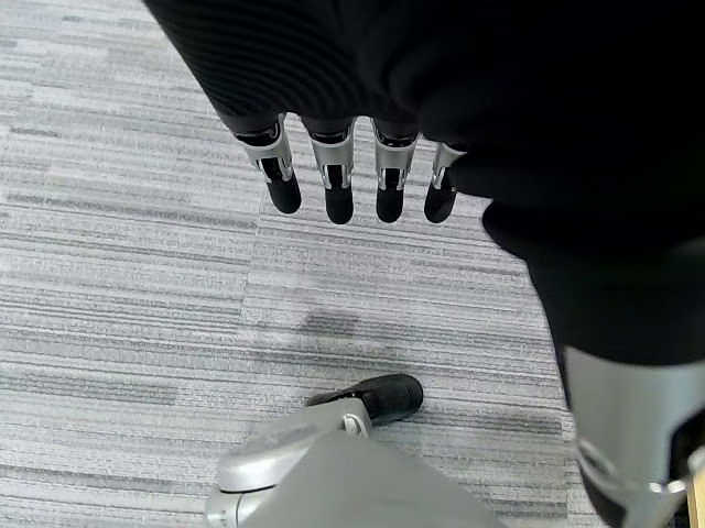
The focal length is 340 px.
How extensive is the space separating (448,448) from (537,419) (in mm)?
157

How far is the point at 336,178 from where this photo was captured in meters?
0.172

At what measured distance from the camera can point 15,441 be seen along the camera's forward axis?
0.464 metres

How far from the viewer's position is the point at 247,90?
0.084 metres

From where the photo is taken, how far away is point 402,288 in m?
0.591

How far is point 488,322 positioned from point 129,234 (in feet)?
2.020

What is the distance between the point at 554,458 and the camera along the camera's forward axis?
54.3 centimetres

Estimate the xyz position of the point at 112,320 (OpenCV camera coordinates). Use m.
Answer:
(-0.375, 0.057, 0.522)

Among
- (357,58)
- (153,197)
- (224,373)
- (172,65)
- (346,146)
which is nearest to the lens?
(357,58)

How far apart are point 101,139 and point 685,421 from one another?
79.2cm

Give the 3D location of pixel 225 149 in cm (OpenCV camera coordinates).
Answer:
(-24.5, -24.4, 62.4)

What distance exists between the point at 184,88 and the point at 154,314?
43.2cm

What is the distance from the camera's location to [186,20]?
6.6 centimetres

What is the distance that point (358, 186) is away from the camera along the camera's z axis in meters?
0.638

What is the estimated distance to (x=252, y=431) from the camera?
49.8 centimetres

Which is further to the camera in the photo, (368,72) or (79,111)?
(79,111)

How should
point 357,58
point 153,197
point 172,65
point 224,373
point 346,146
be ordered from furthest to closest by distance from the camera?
point 172,65, point 153,197, point 224,373, point 346,146, point 357,58

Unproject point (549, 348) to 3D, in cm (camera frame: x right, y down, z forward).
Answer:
(32.7, 11.3, 59.8)

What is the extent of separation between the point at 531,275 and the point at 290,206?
0.445ft

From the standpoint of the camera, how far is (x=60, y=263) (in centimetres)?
53.5

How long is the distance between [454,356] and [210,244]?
1.458ft

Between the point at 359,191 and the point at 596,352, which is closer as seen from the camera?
the point at 596,352
